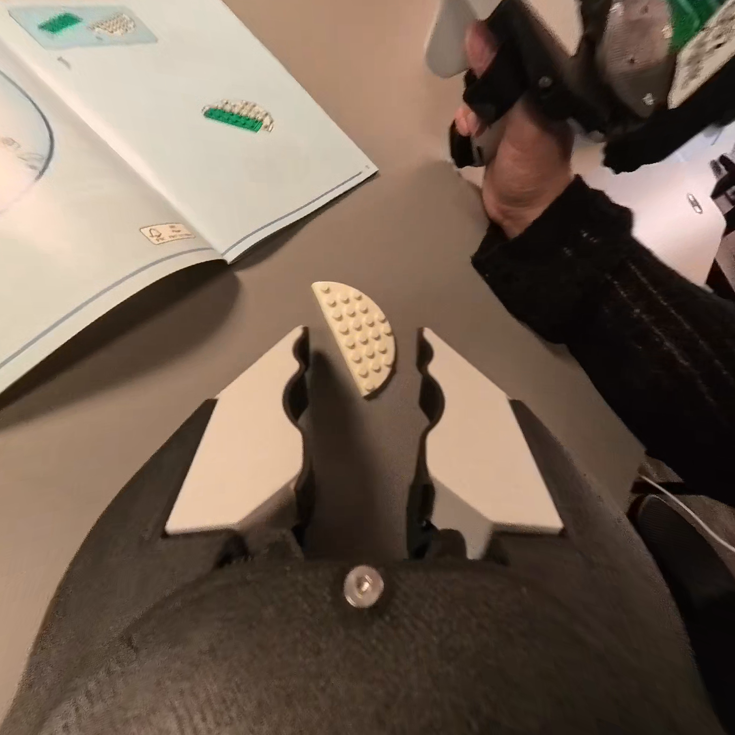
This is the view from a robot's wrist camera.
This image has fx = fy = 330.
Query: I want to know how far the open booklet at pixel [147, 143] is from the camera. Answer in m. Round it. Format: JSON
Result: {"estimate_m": 0.15}
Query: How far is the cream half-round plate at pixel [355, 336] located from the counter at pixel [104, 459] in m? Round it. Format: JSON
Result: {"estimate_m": 0.11}
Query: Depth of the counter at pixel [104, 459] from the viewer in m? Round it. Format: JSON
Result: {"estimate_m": 0.12}
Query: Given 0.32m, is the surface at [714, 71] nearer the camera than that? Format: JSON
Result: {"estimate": true}
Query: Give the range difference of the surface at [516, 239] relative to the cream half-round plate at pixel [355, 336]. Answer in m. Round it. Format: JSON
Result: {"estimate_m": 0.04}
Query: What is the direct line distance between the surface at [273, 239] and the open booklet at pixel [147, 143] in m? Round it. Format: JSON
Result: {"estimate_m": 0.07}
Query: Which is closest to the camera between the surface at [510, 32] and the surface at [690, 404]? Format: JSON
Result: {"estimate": "surface at [510, 32]"}
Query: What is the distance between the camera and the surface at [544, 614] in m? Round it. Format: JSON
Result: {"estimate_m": 0.05}
